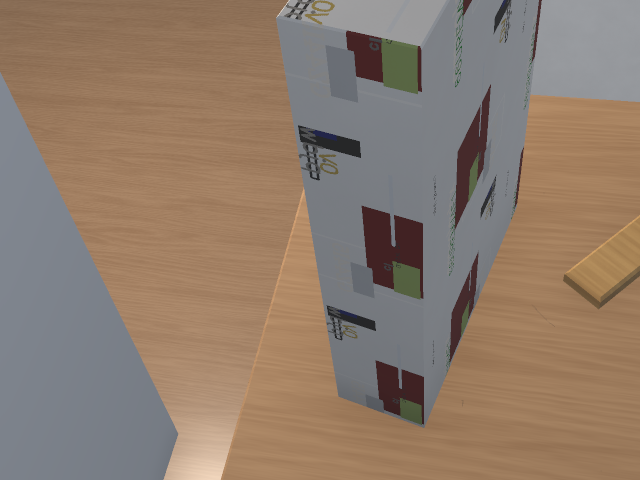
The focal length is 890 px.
- the spot at pixel column 401, row 385 range from camera: 502 millimeters.
- the box at column 406, row 175 range from camera: 360 millimeters.
- the spot at pixel column 364, row 355 depth value: 494 millimeters.
- measured distance the spot at pixel column 502, row 203 to the box at column 406, row 175: 220 millimeters.
- farther object (the spot at pixel column 452, row 366 | the spot at pixel column 320, row 274): The spot at pixel column 452, row 366.
